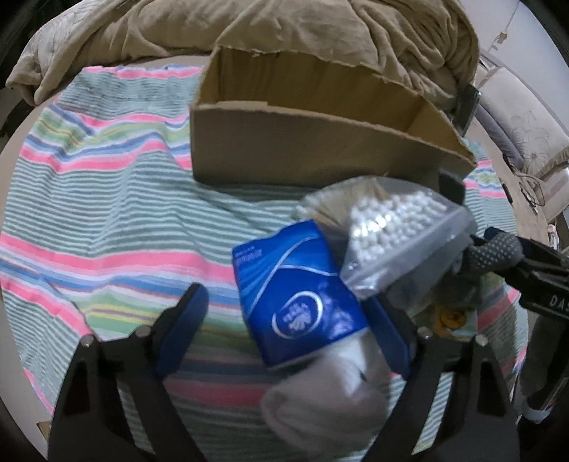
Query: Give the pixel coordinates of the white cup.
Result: no white cup visible
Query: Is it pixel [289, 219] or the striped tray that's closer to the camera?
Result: not in view
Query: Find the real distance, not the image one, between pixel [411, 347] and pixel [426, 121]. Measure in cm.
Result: approx. 26.8cm
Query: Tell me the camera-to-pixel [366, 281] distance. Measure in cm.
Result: approx. 8.5cm
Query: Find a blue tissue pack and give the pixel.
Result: [302, 295]
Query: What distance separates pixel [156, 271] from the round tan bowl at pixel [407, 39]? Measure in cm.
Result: not found
